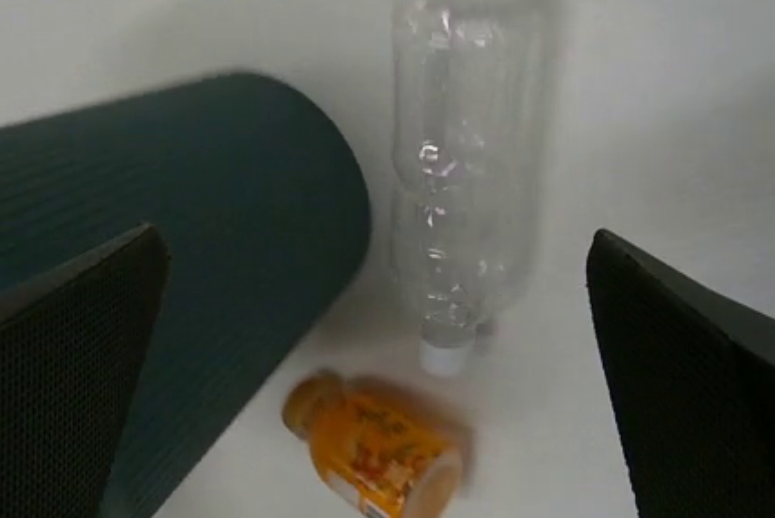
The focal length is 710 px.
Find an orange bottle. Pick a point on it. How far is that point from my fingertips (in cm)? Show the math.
Where the fingertips would meet: at (375, 239), depth ≈ 14.9 cm
Orange bottle: at (378, 453), depth ≈ 42.2 cm
Ahead = object depth - fingertip depth = 42.2 - 14.9 = 27.3 cm
Right of the fingertips ≈ -1.0 cm
Down from the fingertips ≈ 15.8 cm
Distance = √(ahead² + right² + down²) = √(27.3² + (-1.0)² + 15.8²) = 31.6 cm
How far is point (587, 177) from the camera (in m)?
0.359
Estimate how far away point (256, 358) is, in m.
0.333
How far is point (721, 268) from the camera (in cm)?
34.3
